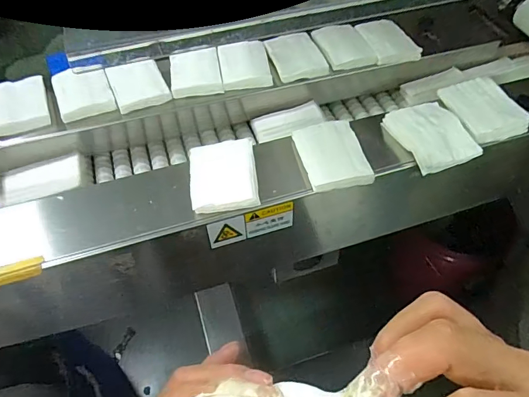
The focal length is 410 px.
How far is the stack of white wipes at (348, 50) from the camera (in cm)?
64.5
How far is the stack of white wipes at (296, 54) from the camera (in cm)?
63.4
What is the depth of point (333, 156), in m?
0.491
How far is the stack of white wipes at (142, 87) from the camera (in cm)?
59.5
